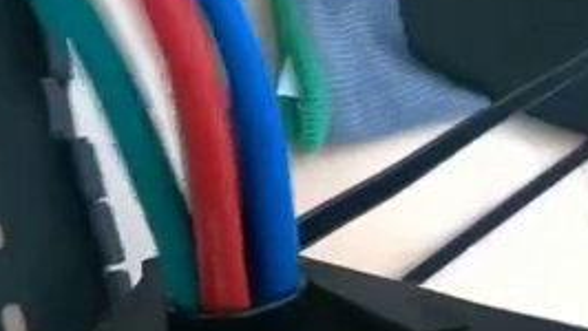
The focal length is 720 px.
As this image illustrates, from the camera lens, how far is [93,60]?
0.07 meters

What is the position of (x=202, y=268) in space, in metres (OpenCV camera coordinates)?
(-0.010, 0.011, 0.076)

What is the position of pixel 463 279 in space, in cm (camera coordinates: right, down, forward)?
(4.7, 3.3, 22.0)

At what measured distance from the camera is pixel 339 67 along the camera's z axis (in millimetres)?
210

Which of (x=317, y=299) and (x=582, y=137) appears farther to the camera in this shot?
(x=582, y=137)

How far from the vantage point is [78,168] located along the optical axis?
6.67 inches

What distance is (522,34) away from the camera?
0.776 ft

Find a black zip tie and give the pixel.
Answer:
[233, 321]

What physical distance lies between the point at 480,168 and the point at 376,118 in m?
0.04

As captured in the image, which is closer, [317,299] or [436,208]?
[317,299]

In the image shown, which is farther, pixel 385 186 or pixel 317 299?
pixel 385 186

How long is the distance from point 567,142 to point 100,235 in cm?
15.4

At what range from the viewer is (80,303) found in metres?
0.16

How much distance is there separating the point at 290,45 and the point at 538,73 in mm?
81

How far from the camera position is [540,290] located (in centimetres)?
22.8

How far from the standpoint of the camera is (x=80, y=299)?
0.16 m

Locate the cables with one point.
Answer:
[200,87]

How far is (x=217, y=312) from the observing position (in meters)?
0.08

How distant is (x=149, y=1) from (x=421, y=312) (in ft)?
0.13
